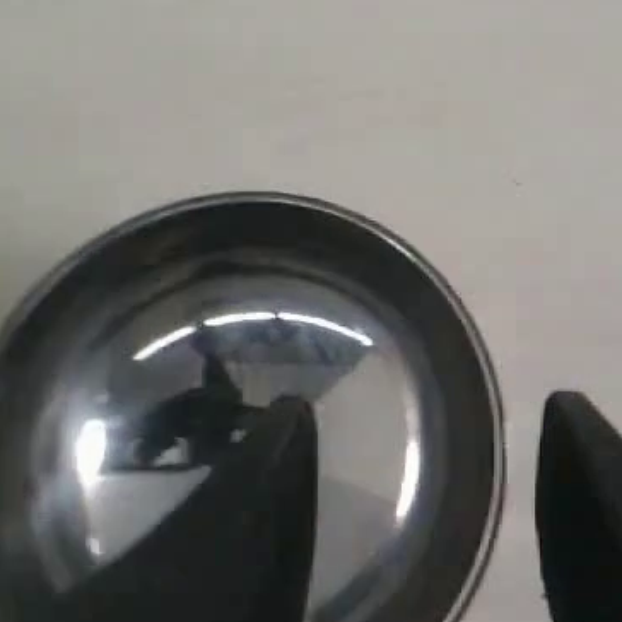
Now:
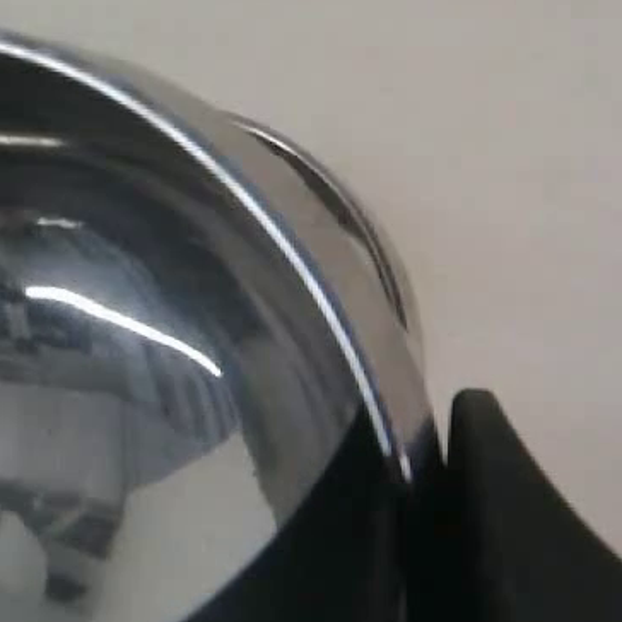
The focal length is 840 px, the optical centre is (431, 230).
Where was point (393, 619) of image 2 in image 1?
on the gripper
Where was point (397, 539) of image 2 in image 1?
on the gripper
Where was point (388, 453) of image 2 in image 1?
on the gripper
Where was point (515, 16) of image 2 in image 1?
out of view
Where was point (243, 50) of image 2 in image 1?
out of view
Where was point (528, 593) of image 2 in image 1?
on the gripper
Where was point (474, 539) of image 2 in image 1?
on the gripper
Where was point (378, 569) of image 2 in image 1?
on the gripper
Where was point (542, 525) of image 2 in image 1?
on the gripper
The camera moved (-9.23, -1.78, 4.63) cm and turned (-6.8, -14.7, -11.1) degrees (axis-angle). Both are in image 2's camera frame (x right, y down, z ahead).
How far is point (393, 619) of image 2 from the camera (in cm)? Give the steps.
In image 1: it moves with the camera, so can't triangulate
Depth by eye ≈ 6.8 cm
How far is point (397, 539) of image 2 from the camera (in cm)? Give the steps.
In image 1: it moves with the camera, so can't triangulate
Depth by eye ≈ 8.2 cm
